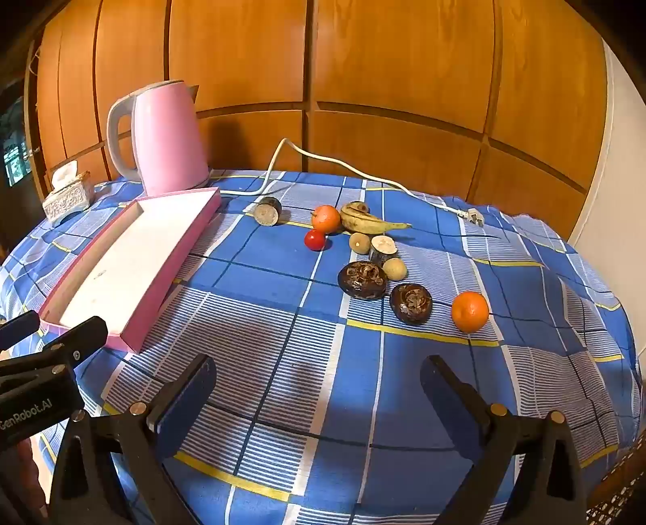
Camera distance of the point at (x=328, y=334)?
21.3 cm.

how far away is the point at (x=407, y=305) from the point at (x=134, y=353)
25.4 cm.

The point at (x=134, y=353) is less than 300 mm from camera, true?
Yep.

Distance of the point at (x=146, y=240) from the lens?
30.6 cm.

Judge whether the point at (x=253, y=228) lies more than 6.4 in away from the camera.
Yep.

